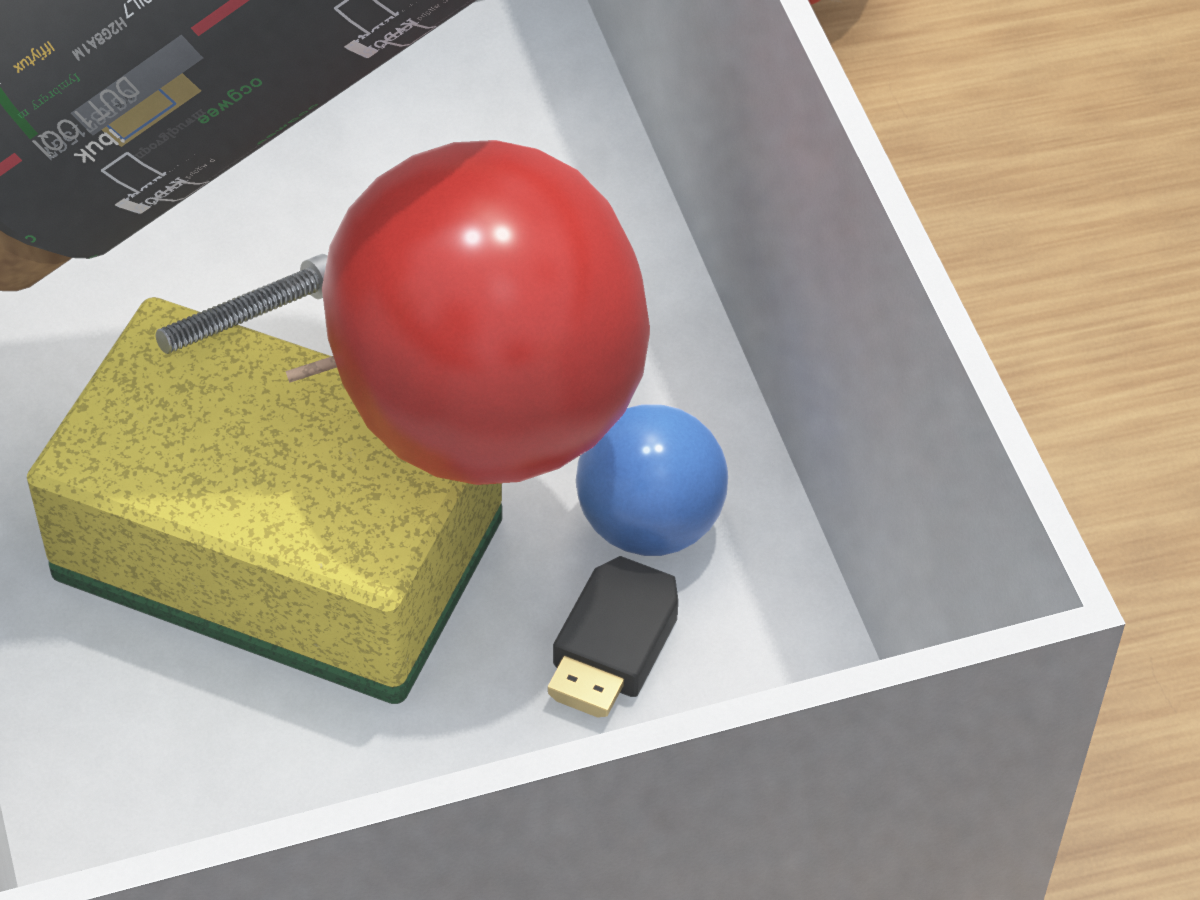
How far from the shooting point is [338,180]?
69.3 centimetres

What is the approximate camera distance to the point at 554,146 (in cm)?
70.1

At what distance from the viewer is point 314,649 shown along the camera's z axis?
59.5 centimetres

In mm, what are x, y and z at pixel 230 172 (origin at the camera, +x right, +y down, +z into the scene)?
(-92, -69, 694)

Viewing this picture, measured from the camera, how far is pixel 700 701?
1.978 ft

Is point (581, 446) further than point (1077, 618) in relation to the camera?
Yes

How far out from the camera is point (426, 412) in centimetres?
54.5

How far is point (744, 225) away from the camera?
0.634 m

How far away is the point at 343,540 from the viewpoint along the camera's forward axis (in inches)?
22.82

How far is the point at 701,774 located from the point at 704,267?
228 millimetres

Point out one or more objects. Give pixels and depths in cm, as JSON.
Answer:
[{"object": "sponge", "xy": [256, 508], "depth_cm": 58.4}, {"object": "plug", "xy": [613, 635], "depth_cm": 60.2}]

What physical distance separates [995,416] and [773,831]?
0.084 meters

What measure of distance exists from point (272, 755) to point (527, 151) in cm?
14.0

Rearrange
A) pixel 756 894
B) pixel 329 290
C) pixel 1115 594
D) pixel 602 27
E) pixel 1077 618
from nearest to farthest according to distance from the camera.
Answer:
pixel 1077 618
pixel 756 894
pixel 329 290
pixel 1115 594
pixel 602 27

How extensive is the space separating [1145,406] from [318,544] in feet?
0.671

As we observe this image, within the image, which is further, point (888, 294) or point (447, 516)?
point (447, 516)

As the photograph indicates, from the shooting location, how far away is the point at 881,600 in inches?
23.53

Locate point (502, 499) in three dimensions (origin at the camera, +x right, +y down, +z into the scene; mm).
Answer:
(-22, 11, 635)
